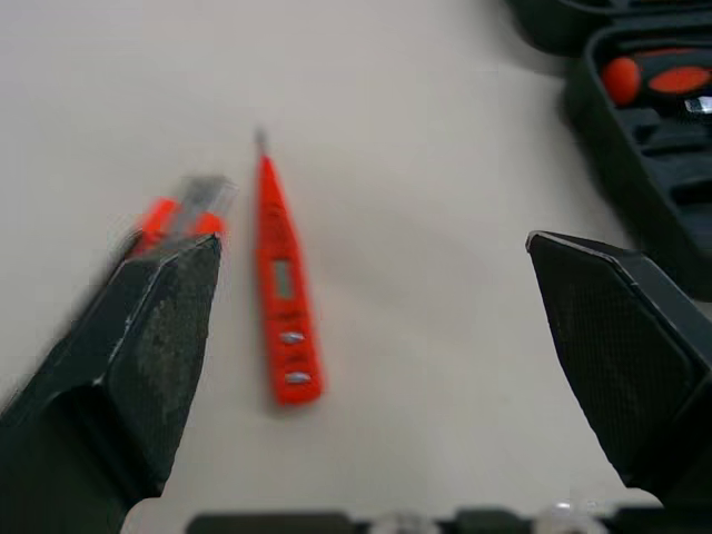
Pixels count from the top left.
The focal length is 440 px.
**what's the gap in depth from pixel x=631, y=279 to the pen near x=283, y=302**
around 12.3 cm

**Can you tell how far pixel x=144, y=358 is from the camera?**
around 6.2 cm

**What distance separates pixel x=605, y=288 from the camera?**
around 7.2 cm

**Find the depth of pixel x=595, y=411.**
around 7.5 cm

**Depth to pixel x=167, y=297, please.**
around 6.9 cm

**Estimate the distance from the camera to pixel x=639, y=387.**
around 6.4 cm

**What's the spatial distance between the pen near x=283, y=302 and pixel x=605, y=288?**
around 13.9 cm

